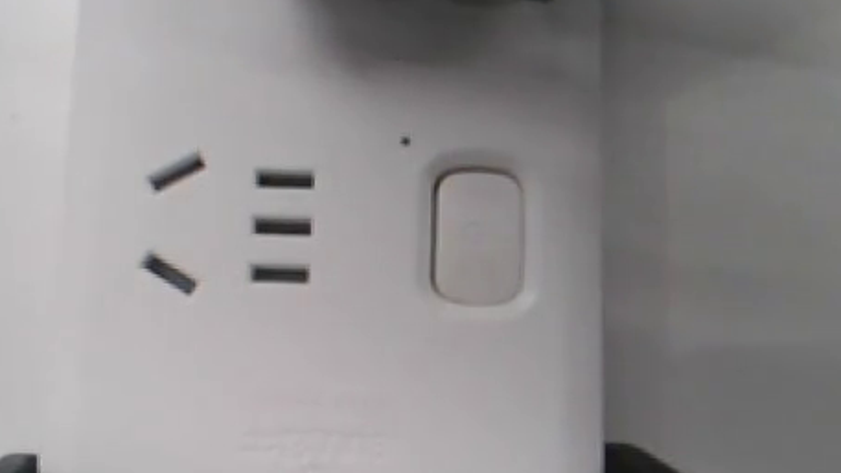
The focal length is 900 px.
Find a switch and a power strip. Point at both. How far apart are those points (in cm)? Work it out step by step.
Switch: at (477, 203), depth: about 11.4 cm
Power strip: at (324, 398), depth: about 11.0 cm
Offset across the image: about 3.1 cm
Depth offset = 11.4 - 11.0 = 0.4 cm
Straight-line distance = sqrt(offset across the image^2 + depth offset^2) = sqrt(3.1^2 + 0.4^2) = 3.1 cm
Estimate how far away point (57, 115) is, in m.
0.148
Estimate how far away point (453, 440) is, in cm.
10.8
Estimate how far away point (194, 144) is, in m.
0.117
